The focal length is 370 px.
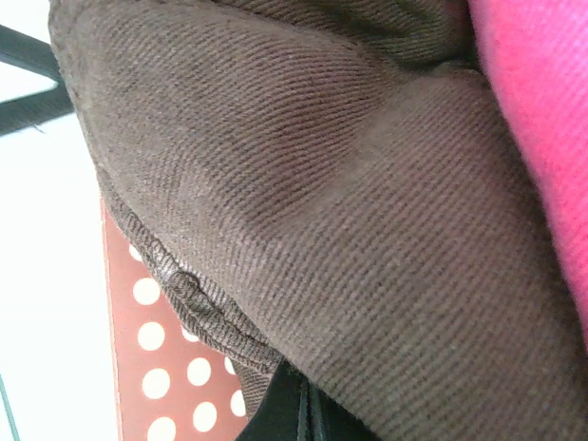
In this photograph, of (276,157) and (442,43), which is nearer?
(276,157)

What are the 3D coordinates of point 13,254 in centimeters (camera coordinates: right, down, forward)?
(-32.1, 3.9, 42.9)

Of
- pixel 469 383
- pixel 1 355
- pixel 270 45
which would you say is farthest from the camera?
pixel 1 355

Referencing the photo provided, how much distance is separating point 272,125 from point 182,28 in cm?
2.9

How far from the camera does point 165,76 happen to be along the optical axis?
0.243 ft

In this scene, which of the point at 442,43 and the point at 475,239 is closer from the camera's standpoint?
the point at 475,239

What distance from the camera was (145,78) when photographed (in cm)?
7.6

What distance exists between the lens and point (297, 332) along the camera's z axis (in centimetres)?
6.3

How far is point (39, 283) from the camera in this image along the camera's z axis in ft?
1.229

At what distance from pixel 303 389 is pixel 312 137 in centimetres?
4.6

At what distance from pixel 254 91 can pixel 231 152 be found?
1.3 cm

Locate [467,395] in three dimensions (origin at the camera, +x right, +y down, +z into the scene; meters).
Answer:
(0.024, 0.024, 0.050)

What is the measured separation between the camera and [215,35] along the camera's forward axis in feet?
0.241

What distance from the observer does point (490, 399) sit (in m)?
0.050

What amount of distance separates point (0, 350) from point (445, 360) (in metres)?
0.541

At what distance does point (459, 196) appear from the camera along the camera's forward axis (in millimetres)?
61

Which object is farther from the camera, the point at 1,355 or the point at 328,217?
the point at 1,355

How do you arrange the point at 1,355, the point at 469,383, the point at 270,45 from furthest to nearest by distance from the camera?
1. the point at 1,355
2. the point at 270,45
3. the point at 469,383

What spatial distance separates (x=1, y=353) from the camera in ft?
1.419

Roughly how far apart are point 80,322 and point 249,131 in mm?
317

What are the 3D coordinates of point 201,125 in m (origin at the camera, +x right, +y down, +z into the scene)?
(-0.017, -0.018, 0.070)

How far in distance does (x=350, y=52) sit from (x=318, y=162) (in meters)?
0.029

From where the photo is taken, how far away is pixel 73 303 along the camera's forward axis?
0.324 metres
